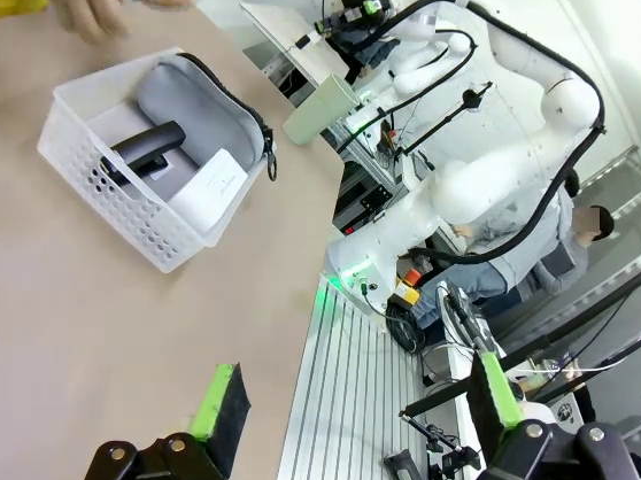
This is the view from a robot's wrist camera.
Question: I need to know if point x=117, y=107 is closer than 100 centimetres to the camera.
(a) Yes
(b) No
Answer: a

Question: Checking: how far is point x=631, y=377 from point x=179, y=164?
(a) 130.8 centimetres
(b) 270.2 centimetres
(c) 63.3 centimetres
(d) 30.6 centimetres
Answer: b

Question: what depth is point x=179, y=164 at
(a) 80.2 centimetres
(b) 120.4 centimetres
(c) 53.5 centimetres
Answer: c

